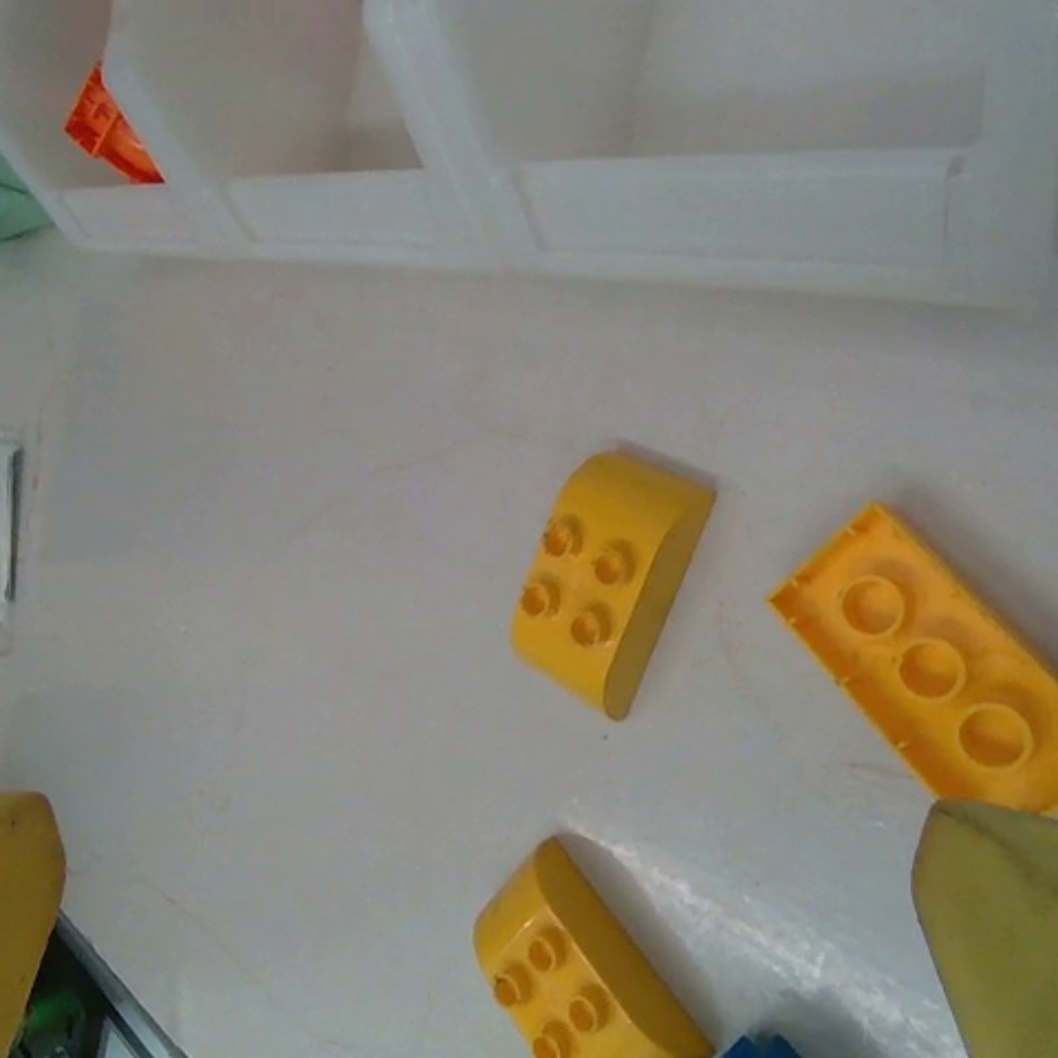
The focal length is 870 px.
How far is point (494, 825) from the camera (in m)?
0.25
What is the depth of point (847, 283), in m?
0.16
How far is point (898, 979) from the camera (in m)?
0.18
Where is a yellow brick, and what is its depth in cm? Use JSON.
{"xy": [624, 527], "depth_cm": 20.7}
